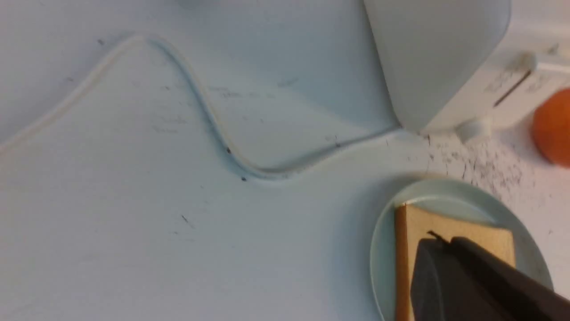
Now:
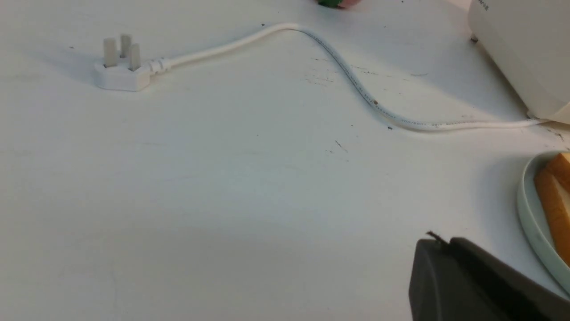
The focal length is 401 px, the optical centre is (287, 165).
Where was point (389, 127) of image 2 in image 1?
[243, 179]
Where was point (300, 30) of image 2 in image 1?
[150, 41]
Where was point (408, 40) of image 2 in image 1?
[285, 25]
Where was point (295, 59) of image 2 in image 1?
[142, 96]
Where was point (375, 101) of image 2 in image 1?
[228, 150]
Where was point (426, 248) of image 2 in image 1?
on the gripper
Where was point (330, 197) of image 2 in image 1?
[165, 293]
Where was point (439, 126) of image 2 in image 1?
[295, 165]
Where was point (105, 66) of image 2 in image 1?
out of view
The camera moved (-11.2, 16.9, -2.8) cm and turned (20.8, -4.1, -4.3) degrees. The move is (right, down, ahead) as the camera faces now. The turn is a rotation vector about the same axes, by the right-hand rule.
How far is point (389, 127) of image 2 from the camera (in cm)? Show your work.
Same point in image 1: (243, 179)
Lens distortion: small
With the camera's turn undone = (243, 179) rotated by (-20.8, 4.1, 4.3) degrees = (263, 330)
Shift in y = 330 − 127 = 203 px
Pixels from centre = 330 − 165 = 165 px
Depth = (focal length × move down − pixels from centre × move ahead) / shift = (401 × 16.9 − 165 × (-2.8)) / 203 = (6776.9 − (-462)) / 203 = 7238.9 / 203 = 35.7 cm
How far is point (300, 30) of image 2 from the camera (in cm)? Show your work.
Same point in image 1: (150, 41)
Lens distortion: small
With the camera's turn undone = (150, 41) rotated by (-20.8, 4.1, 4.3) degrees = (191, 183)
Shift in y = 183 − 30 = 153 px
Pixels from centre = 183 − 165 = 18 px
Depth = (focal length × move down − pixels from centre × move ahead) / shift = (401 × 16.9 − 18 × (-2.8)) / 153 = (6776.9 − (-50.4)) / 153 = 6827.3 / 153 = 44.6 cm
